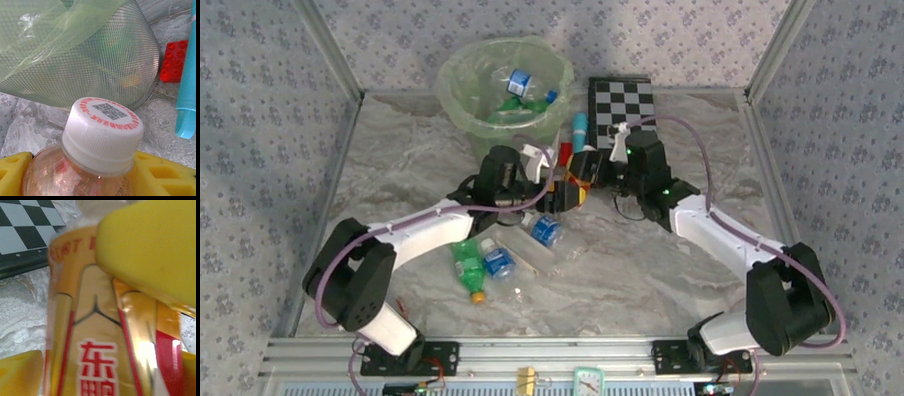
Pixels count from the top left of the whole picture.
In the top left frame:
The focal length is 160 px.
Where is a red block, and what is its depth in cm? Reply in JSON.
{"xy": [173, 61], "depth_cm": 24.4}
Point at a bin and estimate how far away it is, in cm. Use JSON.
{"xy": [115, 73], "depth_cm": 20.3}
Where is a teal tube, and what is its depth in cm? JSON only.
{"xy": [193, 73], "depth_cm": 20.8}
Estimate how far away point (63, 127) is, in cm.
41.4
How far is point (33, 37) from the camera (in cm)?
12.1
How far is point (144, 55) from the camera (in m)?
0.225
